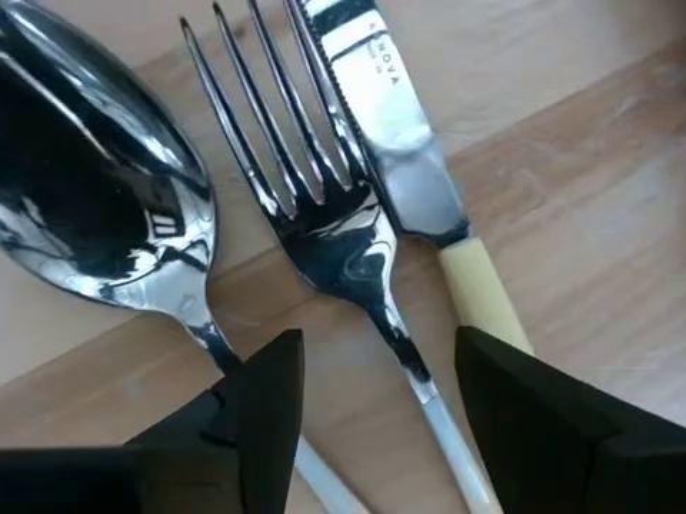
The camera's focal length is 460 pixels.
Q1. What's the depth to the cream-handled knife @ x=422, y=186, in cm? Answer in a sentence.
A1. The cream-handled knife @ x=422, y=186 appears at a camera distance of 10.9 cm.

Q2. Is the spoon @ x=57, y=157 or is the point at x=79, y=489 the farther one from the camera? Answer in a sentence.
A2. When the spoon @ x=57, y=157 and the point at x=79, y=489 are compared by camera distance, the farther is the spoon @ x=57, y=157.

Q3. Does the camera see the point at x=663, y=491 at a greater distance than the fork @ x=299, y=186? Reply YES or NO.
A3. NO

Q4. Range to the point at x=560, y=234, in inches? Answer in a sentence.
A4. From the viewpoint of this photo, the point at x=560, y=234 is 4.8 in away.

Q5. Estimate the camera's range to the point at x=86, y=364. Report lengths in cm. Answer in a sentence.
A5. In this image, the depth of the point at x=86, y=364 is roughly 10.6 cm.

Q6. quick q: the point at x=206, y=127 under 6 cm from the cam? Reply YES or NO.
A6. NO

